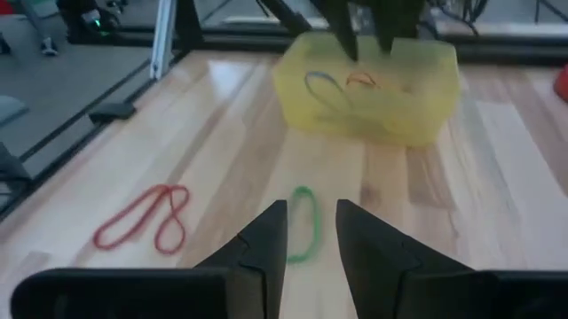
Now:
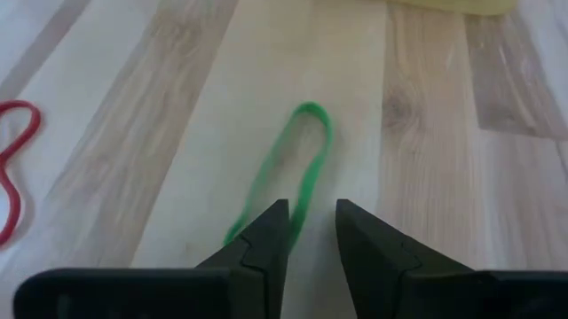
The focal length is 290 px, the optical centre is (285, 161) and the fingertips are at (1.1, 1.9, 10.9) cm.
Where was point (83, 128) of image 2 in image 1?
[209, 199]
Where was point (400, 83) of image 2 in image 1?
[369, 181]
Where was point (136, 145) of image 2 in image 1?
[237, 207]
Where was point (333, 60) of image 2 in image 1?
[335, 170]
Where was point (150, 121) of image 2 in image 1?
[243, 196]
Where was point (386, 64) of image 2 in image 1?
[362, 171]
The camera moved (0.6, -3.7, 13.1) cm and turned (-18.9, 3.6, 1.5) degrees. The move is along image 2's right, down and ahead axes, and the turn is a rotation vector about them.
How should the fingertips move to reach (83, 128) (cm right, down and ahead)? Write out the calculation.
Same point in image 1: (209, 199)
Lens distortion: small
With the camera's turn undone = (209, 199) rotated by (18.9, -3.6, -1.5) degrees = (188, 104)
Disparity in x = 188 - 83 = 105 px
Pixels from centre = 188 - 285 = -97 px
Depth = (focal length × move right - pixels from centre × move ahead) / disparity = (290 × 0.6 - (-97) × 13.1) / 105 = (174 - (-1270.7)) / 105 = 1444.7 / 105 = 13.8 cm
Right of the camera ≈ -9.8 cm
Down from the camera ≈ -1.6 cm
Offset = (right, down, depth) - fingertips = (-9.8, -1.6, 13.8) - (1.1, 1.9, 10.9) = (-10.9, -3.5, 2.9) cm
Between the fingers? no
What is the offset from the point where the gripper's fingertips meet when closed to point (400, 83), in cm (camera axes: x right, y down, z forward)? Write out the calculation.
Same point in image 1: (369, 181)
Lens distortion: small
With the camera's turn undone = (369, 181) rotated by (18.9, -3.6, -1.5) degrees = (351, 82)
Disparity in x = 351 - 400 = -49 px
Pixels from centre = 351 - 285 = 66 px
Depth = (focal length × move right - pixels from centre × move ahead) / disparity = (290 × 0.6 - 66 × 13.1) / (-49) = (174 - 864.6) / (-49) = -690.6 / (-49) = 14.1 cm
Right of the camera = (x - centre x) × depth / focal length = (400 - 285) × 14.1 / 290 = 5.6 cm
Down from the camera = (y - centre y) × depth / focal length = (83 - 161) × 14.1 / 290 = -3.8 cm
Offset = (right, down, depth) - fingertips = (5.6, -3.8, 14.1) - (1.1, 1.9, 10.9) = (4.5, -5.7, 3.2) cm
Between the fingers? no
